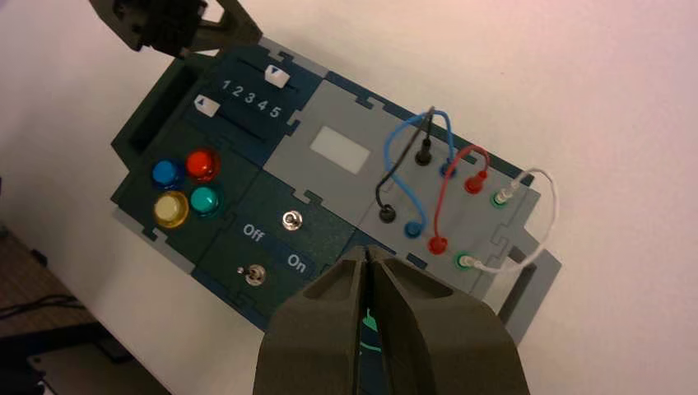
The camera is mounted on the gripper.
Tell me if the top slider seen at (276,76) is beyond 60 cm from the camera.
no
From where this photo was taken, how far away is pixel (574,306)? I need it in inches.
Close to 12.9 in.
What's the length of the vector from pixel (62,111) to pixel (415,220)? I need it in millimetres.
Around 480 mm.
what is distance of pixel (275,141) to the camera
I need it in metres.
Its depth is about 0.310 m.
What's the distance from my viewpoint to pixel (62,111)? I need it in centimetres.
The camera is 45.5 cm from pixel (62,111).
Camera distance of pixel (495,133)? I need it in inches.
The camera is 14.8 in from pixel (495,133).
